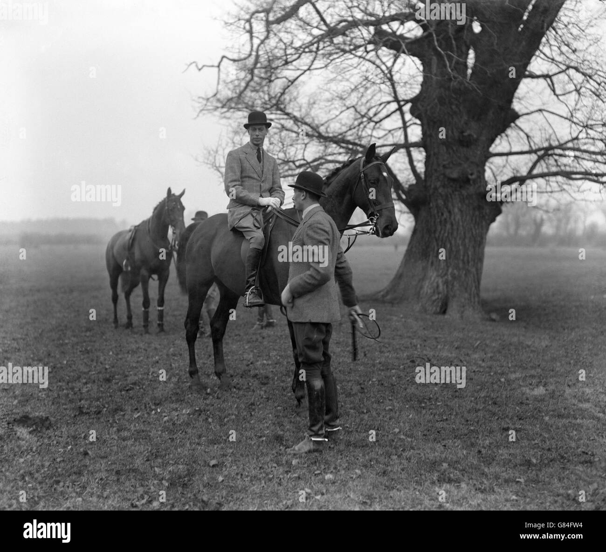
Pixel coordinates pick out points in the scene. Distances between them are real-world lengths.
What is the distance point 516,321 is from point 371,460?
986cm

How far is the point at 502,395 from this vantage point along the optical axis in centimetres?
759

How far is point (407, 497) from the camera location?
4664mm

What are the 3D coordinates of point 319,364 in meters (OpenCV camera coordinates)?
(0.16, 0.87, 5.51)

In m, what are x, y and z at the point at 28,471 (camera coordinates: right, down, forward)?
(-2.52, 1.80, 5.20)

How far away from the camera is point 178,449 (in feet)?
18.8

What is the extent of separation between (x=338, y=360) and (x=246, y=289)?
3065 millimetres

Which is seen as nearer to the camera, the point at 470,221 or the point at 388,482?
the point at 388,482

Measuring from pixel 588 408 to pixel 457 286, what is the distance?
6.79 m

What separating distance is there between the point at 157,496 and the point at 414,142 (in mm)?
11262

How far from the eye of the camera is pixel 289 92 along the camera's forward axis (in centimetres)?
1409

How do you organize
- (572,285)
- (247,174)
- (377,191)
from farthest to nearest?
(572,285), (247,174), (377,191)

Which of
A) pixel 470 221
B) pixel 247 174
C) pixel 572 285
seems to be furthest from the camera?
pixel 572 285

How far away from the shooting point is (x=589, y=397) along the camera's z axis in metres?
7.54

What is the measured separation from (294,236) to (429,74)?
8267 mm

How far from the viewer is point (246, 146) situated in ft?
23.4

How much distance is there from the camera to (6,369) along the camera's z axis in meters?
8.87

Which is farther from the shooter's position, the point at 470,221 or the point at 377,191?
the point at 470,221

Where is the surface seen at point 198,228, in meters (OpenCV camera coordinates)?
(-1.52, -0.68, 8.21)

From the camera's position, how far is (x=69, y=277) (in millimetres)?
24438

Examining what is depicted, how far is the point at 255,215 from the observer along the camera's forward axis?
22.6ft

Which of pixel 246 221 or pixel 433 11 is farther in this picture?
pixel 433 11

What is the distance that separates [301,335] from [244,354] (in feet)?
15.2
